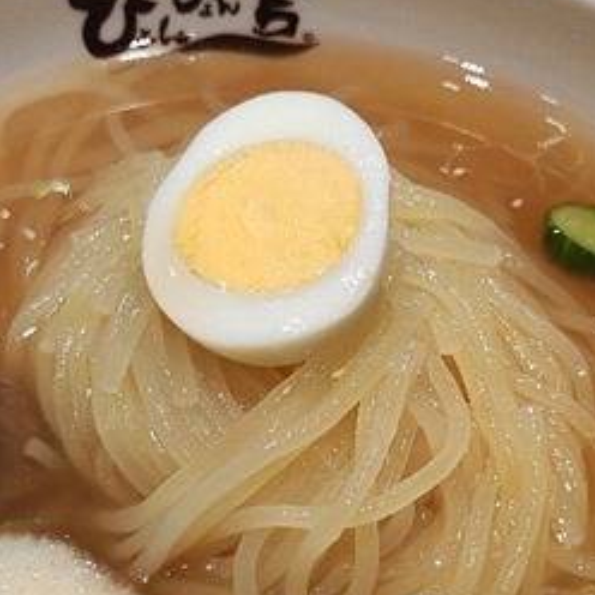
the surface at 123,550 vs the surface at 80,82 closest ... the surface at 123,550
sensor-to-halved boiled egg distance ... 363 millimetres
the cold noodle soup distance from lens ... 358 millimetres
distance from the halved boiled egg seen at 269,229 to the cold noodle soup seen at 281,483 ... 47 millimetres
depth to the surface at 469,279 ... 376 millimetres
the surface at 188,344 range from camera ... 369 millimetres
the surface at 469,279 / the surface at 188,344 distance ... 56 millimetres
